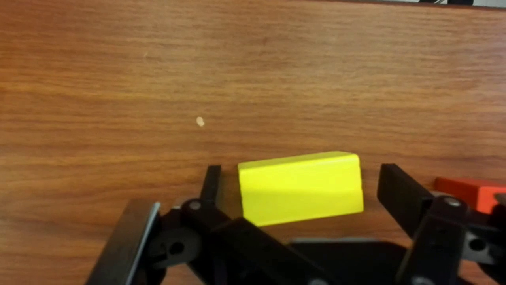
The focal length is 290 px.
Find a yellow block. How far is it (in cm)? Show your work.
Location: (303, 187)
Edge pixels: (241, 195), (361, 180)
Size in the image = sqrt((361 - 241)^2 + (195 - 180)^2) = 121 px
Physical size: about 6.7 cm
Distance from the camera = focal length * physical size / size in the image = 290 * 6.7 / 121 = 16.1 cm
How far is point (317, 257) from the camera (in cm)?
8.8
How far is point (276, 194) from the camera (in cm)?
16.1
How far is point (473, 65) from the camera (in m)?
0.185
